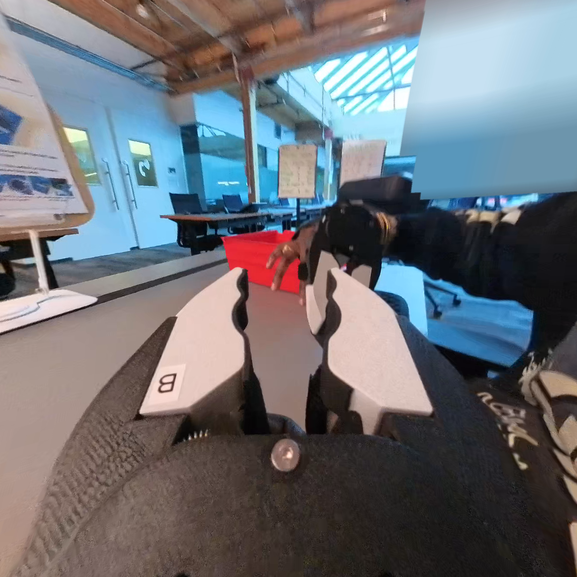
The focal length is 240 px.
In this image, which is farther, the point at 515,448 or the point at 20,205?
the point at 20,205

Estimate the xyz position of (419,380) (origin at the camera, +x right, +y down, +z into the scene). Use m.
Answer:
(0.037, 0.026, 0.068)

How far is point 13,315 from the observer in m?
0.405

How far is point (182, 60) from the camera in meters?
4.469

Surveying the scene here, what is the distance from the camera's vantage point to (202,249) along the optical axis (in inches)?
120.19

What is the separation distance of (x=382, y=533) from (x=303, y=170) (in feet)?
5.643

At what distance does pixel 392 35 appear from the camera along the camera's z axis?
321.5 centimetres

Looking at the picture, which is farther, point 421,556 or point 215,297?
point 215,297

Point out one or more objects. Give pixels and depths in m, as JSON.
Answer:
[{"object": "white sign stand", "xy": [34, 162], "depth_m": 0.417}, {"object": "red plastic bin", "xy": [249, 253], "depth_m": 0.548}, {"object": "grey counter", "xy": [78, 359], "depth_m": 0.302}]

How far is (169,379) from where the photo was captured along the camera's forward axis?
0.069 m

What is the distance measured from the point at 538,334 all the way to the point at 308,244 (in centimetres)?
28.2

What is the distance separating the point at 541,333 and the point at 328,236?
0.859ft

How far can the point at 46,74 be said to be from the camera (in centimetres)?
335.3

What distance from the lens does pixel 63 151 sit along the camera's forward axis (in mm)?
455

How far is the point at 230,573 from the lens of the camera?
0.119 feet

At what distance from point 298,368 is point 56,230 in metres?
1.772

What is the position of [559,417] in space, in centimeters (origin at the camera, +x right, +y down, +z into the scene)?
(17.9, 8.5, 16.0)

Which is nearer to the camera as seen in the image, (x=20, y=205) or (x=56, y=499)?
(x=56, y=499)
